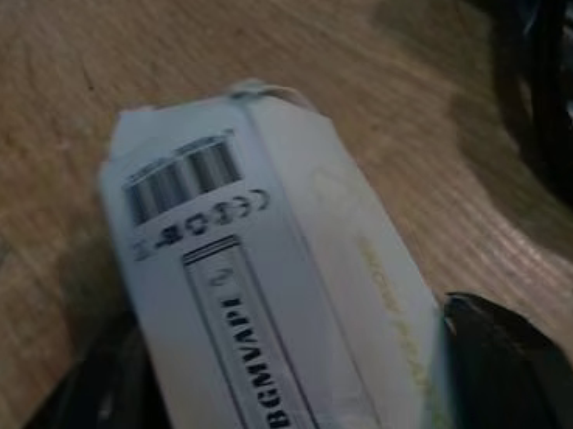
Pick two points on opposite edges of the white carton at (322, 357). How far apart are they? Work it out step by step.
Real size ≈ 4.4 cm
Opposite edges: (168, 408), (440, 319)
Size in pixels = sqrt((440 - 168)^2 + (408 - 319)^2) = 286 px
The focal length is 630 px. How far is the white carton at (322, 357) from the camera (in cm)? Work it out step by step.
Depth = focal length * real size / size in pixels = 630 * 4.4 / 286 = 9.7 cm
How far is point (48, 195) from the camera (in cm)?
12.6
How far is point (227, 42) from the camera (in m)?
0.15
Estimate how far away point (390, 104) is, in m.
0.14
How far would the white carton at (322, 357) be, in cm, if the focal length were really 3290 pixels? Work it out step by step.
Depth = focal length * real size / size in pixels = 3290 * 4.4 / 286 = 50.6 cm
